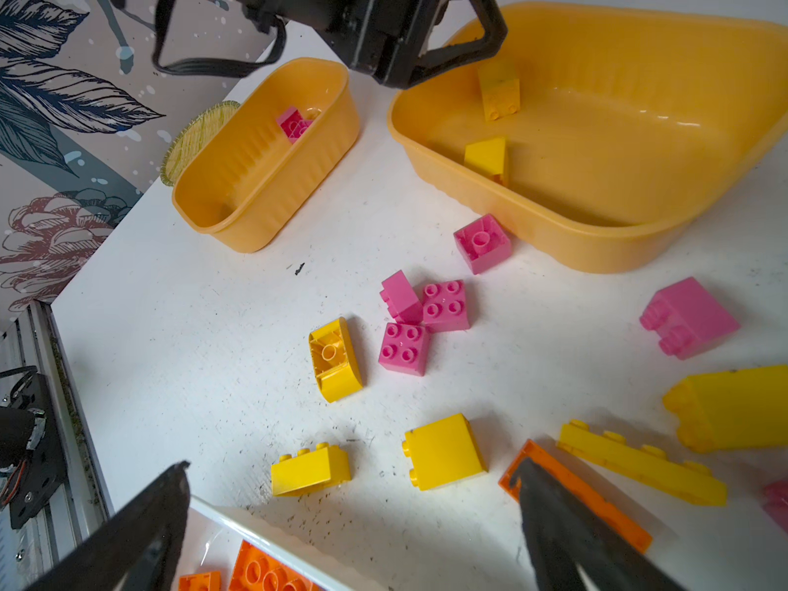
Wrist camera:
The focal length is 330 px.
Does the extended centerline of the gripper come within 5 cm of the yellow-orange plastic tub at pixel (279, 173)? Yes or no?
no
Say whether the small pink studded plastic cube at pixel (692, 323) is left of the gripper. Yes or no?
no
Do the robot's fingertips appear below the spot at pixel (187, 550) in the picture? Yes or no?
No.
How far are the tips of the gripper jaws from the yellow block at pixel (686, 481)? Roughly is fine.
The gap from the gripper tips to the yellow block at pixel (686, 481) is around 17 cm.
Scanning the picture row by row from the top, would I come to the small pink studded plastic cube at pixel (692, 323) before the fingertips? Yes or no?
Yes.
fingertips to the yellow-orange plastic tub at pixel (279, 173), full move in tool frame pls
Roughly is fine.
Using the gripper's own axes, the move from the fingertips to the yellow-orange plastic tub at pixel (279, 173) is 8 cm left, 3 cm up and 30 cm forward.
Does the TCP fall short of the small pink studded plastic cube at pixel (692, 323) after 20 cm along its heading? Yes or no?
no
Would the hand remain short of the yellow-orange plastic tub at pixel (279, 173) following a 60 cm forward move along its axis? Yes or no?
no
